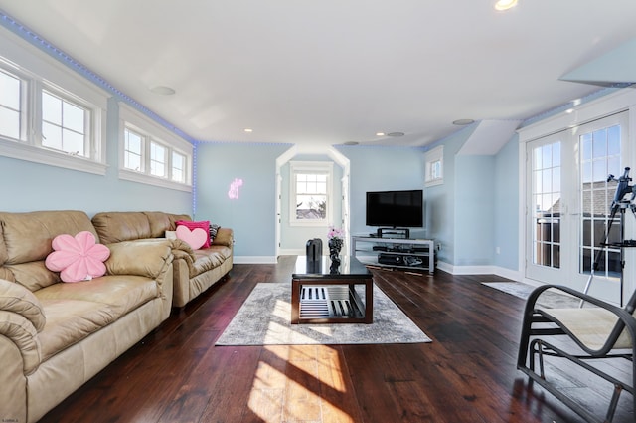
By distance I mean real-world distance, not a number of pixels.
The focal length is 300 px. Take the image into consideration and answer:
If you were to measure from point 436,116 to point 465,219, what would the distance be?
1.87m

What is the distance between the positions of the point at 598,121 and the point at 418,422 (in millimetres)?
3984

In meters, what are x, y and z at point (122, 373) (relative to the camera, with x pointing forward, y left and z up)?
(1.83, 1.20, -1.00)

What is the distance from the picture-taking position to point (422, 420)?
4.73ft

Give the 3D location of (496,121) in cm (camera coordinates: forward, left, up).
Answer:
(450, -269, 135)

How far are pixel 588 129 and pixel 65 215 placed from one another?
5573 mm

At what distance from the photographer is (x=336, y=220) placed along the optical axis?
7.61 metres

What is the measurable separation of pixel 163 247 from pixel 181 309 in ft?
2.67

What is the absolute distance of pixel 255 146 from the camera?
5953 millimetres

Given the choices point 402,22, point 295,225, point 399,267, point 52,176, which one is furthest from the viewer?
point 295,225

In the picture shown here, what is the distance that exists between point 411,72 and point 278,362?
284 cm

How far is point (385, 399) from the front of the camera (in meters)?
1.61

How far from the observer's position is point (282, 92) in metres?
3.47

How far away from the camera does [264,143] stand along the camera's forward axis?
593 centimetres

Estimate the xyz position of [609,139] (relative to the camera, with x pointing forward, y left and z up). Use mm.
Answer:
(3361, -3287, 806)

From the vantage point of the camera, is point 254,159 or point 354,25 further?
point 254,159

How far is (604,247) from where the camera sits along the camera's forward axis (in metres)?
3.38

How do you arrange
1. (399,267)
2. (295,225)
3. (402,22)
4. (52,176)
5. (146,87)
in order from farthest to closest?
(295,225), (399,267), (146,87), (52,176), (402,22)

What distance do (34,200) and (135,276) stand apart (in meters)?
1.08

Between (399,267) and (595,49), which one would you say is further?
(399,267)

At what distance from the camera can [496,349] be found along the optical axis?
2.22m

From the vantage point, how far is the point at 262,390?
1.68m

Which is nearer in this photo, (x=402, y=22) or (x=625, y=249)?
(x=402, y=22)
